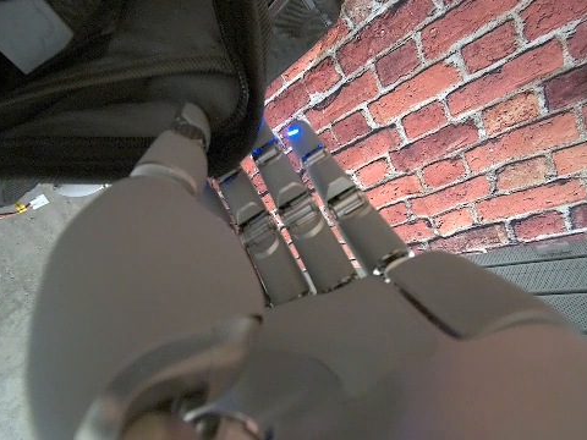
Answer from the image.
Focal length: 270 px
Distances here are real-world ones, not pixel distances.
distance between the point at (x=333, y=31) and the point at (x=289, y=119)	21 cm
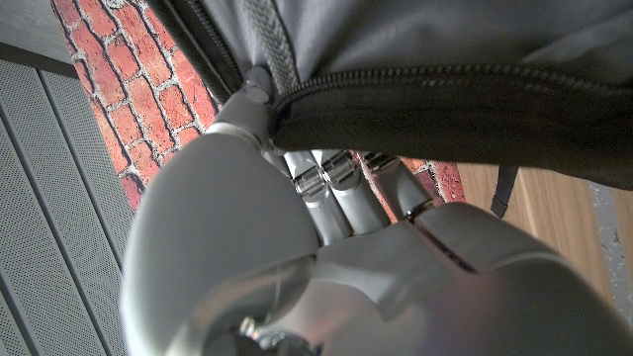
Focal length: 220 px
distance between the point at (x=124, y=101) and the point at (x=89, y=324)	103 cm
